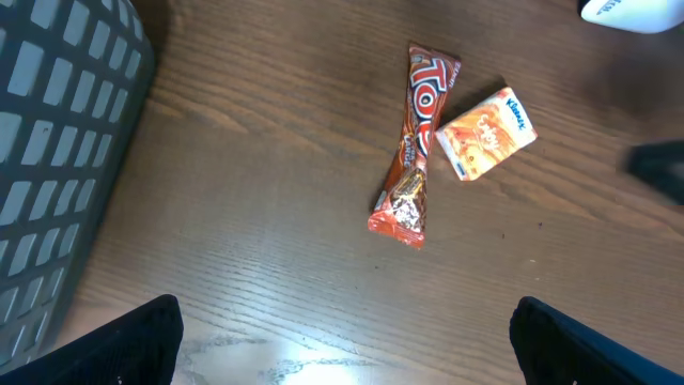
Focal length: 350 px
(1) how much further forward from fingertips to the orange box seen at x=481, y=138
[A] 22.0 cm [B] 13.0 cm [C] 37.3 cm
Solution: [A] 22.0 cm
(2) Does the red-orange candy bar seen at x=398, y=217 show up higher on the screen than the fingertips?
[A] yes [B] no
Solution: [A] yes
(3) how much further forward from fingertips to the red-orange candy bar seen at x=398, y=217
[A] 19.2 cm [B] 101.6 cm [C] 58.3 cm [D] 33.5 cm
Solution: [A] 19.2 cm
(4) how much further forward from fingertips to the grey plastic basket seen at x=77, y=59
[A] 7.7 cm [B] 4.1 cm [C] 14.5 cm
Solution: [C] 14.5 cm
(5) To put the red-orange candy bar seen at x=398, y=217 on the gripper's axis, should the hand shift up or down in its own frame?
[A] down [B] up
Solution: [A] down
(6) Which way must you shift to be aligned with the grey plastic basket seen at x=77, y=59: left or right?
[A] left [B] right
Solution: [A] left
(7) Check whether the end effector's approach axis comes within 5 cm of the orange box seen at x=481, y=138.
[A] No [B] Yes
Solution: [A] No
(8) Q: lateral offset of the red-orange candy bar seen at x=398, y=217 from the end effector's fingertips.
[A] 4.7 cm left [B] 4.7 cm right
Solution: [B] 4.7 cm right
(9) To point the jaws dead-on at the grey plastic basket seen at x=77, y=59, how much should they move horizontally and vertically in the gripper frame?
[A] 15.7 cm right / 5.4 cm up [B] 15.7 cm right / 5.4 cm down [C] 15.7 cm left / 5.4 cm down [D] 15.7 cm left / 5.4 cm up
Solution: [D] 15.7 cm left / 5.4 cm up
